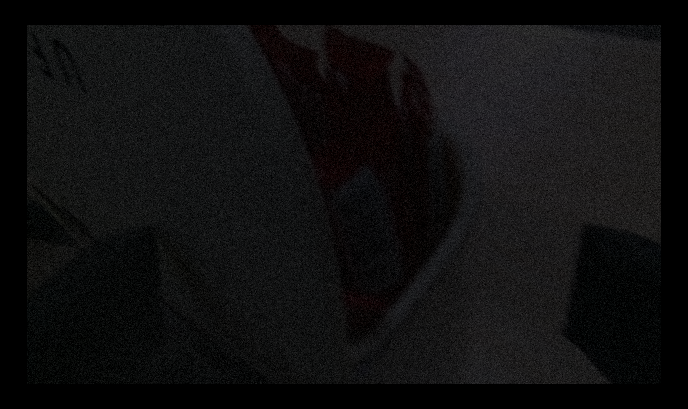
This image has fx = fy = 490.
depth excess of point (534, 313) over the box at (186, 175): 16.7 cm
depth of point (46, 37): 7.4 cm
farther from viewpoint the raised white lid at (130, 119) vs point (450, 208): Point (450, 208)
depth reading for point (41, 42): 7.6 cm
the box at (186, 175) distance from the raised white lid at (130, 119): 1.2 cm
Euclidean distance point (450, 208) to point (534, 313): 13.5 cm
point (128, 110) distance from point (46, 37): 2.2 cm
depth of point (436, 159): 10.9 cm
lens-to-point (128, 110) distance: 6.7 cm
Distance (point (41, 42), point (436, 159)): 7.8 cm
